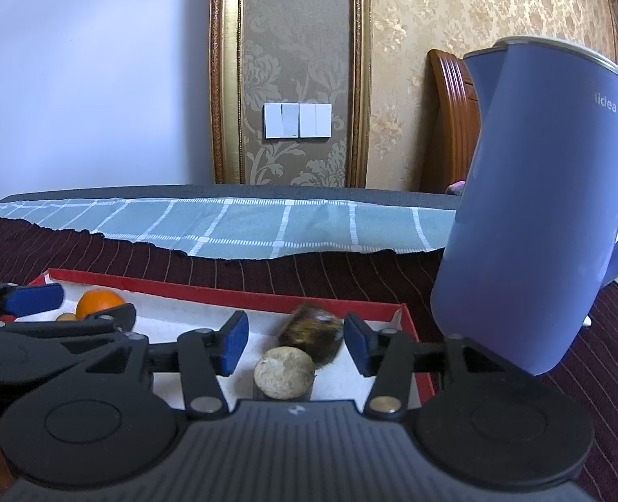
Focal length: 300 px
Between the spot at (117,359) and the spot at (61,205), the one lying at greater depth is the spot at (61,205).
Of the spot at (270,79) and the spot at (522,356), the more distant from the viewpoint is the spot at (270,79).
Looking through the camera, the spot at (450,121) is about 76.0 cm away.
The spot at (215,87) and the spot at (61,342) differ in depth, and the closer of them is the spot at (61,342).
